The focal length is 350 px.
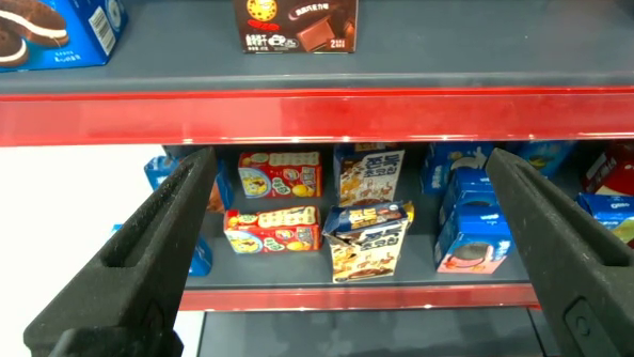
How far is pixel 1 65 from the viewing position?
0.266m

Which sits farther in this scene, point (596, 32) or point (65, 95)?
point (596, 32)

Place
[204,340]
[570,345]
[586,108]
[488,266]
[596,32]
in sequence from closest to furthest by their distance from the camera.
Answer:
[570,345] → [586,108] → [596,32] → [488,266] → [204,340]

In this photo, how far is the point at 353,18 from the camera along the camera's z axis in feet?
0.833

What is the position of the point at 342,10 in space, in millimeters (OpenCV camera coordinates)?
(18, -121, 249)

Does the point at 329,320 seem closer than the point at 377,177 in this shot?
No

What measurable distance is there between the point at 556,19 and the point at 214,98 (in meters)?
0.303

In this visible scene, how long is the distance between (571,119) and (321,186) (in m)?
0.440

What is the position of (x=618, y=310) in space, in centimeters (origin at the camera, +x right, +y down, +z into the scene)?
(6.0, 2.6, 6.7)

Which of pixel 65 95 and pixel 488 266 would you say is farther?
pixel 488 266

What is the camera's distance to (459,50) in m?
0.274

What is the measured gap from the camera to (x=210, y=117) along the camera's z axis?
26.0 centimetres

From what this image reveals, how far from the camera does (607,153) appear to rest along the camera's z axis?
1.989 feet

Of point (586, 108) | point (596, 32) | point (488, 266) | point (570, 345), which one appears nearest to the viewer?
point (570, 345)

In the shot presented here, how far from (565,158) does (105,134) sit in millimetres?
738

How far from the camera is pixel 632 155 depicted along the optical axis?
57.0 centimetres

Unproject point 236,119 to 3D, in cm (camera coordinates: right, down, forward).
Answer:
(-6.0, -4.4, 26.1)

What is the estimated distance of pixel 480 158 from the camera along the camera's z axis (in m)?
0.597

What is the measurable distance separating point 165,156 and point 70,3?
1.447ft

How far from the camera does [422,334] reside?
87.7cm

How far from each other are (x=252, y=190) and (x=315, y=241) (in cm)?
16.7

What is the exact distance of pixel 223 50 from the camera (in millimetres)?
281

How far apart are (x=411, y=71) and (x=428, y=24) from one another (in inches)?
2.89
